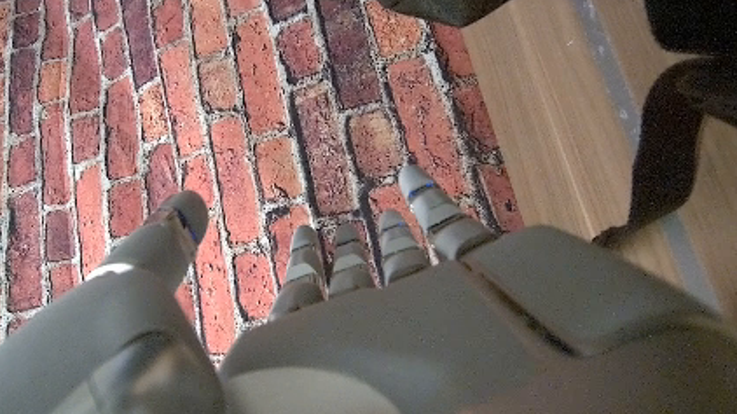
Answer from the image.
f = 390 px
### What's the depth of the spot at [624, 168] in this frame?
Options: 272mm | 439mm
272mm

### what's the gap in depth from the spot at [577, 91] to the spot at [330, 184]
Options: 223mm | 117mm | 809mm | 425mm
223mm

### What's the range from the camera to the spot at [191, 75]?
Options: 1042mm | 583mm
583mm

### Less than 400mm from the camera: is that where the spot at [332, 149] is?
Options: No | Yes
No

